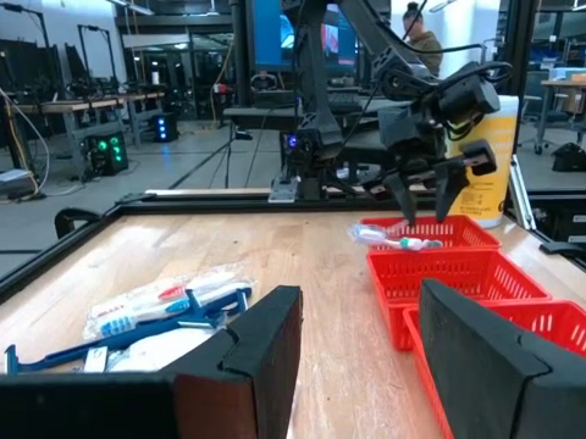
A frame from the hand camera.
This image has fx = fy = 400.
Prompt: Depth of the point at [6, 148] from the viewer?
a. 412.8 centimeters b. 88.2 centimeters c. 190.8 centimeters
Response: a

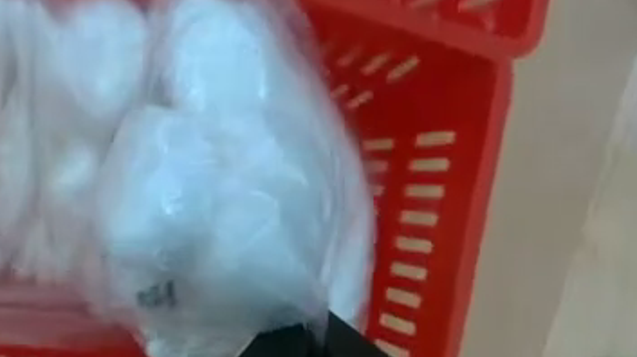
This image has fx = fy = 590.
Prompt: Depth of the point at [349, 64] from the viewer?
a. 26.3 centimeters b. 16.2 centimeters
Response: b

